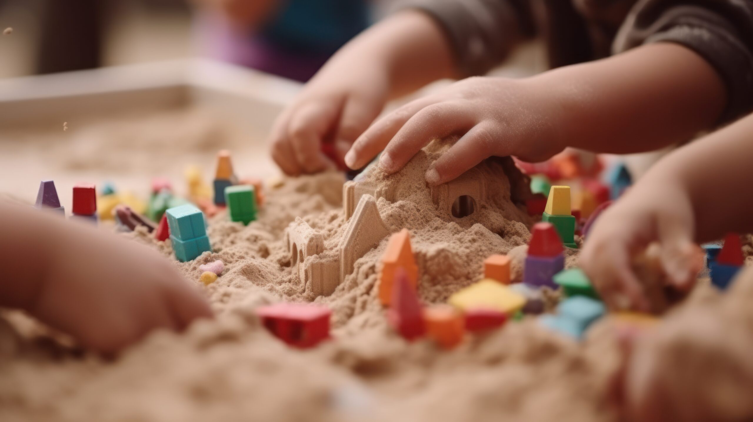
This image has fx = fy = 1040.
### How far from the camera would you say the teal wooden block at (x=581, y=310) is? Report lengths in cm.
54.5 centimeters

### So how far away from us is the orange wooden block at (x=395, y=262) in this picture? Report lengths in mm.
592 millimeters

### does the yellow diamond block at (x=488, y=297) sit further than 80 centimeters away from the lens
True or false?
False

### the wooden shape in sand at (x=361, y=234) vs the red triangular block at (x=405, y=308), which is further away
The wooden shape in sand

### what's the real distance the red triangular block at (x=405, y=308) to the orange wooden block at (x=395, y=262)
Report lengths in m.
0.051 meters

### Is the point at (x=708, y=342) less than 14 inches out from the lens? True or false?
False

